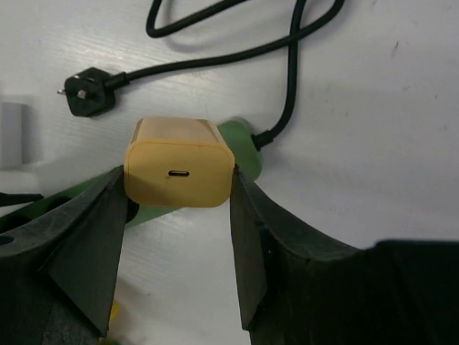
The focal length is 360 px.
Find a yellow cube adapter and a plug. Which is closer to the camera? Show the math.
Yellow cube adapter: at (178, 158), depth ~ 13.6 cm
Plug: at (89, 90), depth ~ 27.5 cm
Compare the depths: 13.6 < 27.5
Closer to the camera: yellow cube adapter
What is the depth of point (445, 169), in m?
0.243
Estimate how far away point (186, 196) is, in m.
0.142
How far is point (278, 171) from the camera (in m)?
0.269
